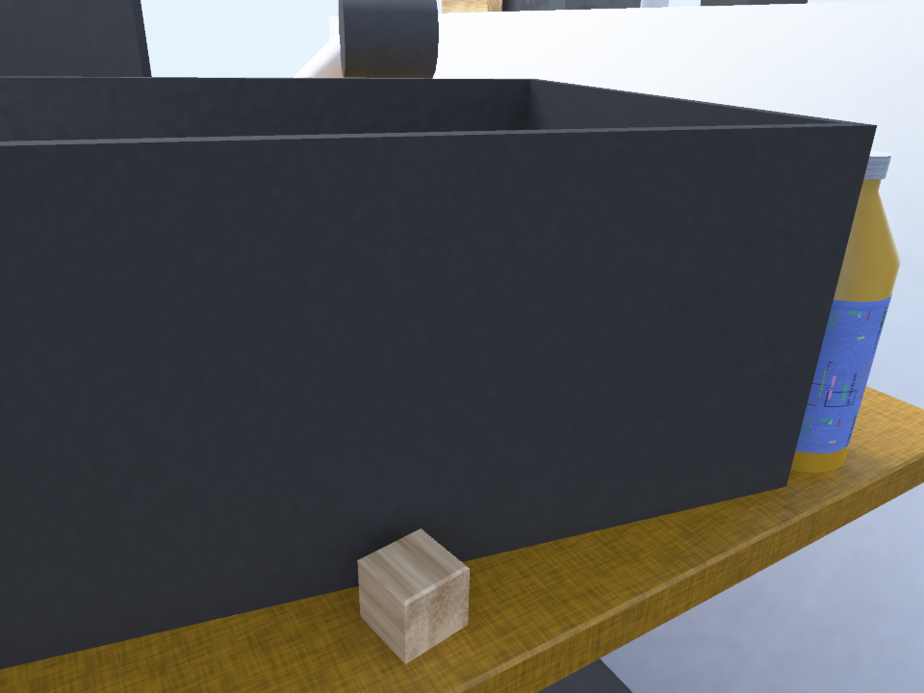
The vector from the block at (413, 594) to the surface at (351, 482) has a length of 6.0 centimeters.
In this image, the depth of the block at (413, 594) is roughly 30.1 centimeters.
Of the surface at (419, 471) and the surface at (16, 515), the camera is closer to the surface at (16, 515).
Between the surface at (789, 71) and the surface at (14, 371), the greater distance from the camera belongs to the surface at (789, 71).
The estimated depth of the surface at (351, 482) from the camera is 33.0 centimeters.
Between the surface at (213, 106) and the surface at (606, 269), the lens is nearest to the surface at (606, 269).
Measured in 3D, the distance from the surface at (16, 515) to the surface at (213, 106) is 42.0 centimeters.
